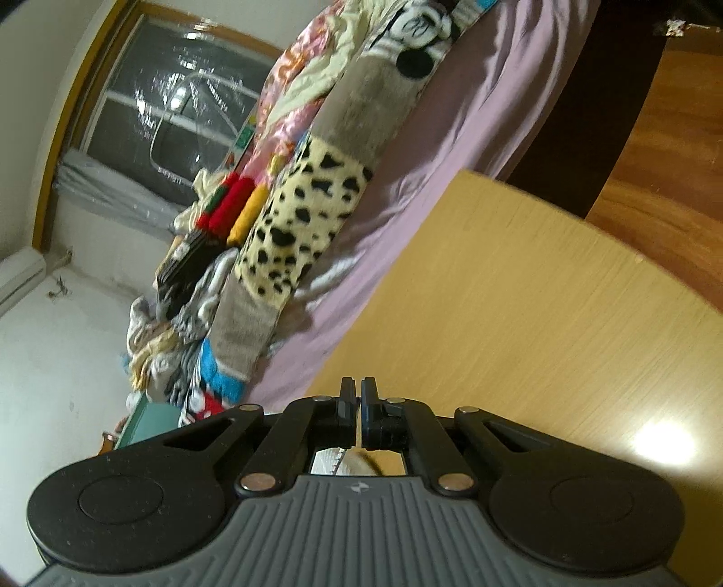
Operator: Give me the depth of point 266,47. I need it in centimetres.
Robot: 178.4 centimetres
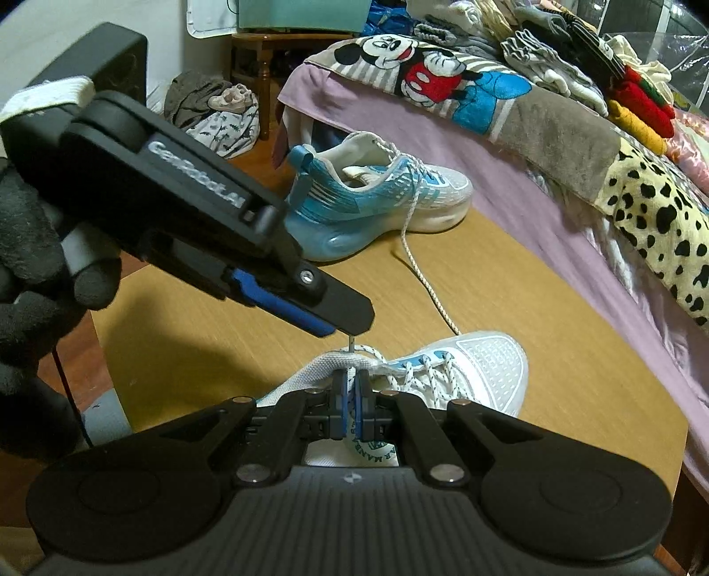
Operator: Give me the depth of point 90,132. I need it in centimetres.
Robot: 6.1 centimetres
